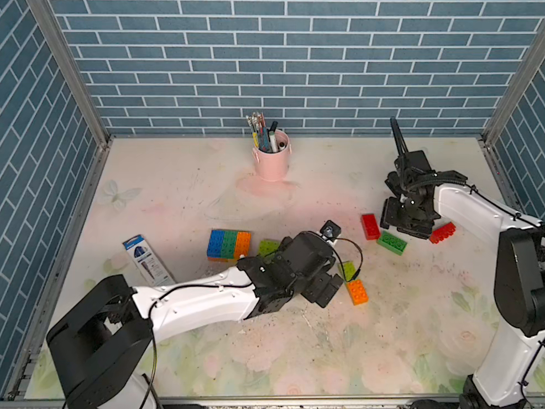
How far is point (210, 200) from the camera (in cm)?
108.2
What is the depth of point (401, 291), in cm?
92.7
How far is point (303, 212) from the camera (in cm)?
107.3
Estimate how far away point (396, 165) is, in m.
0.835
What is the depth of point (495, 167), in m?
1.234
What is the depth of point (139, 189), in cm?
111.2
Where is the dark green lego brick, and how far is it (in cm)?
(230, 238), 96.9 cm
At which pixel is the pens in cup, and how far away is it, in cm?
(263, 138), 103.6 cm
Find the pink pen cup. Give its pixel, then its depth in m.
(273, 166), 1.077 m
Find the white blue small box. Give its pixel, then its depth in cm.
(147, 261), 95.3 cm
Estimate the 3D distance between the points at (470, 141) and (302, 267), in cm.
83.8
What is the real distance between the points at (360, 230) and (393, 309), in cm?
21.3
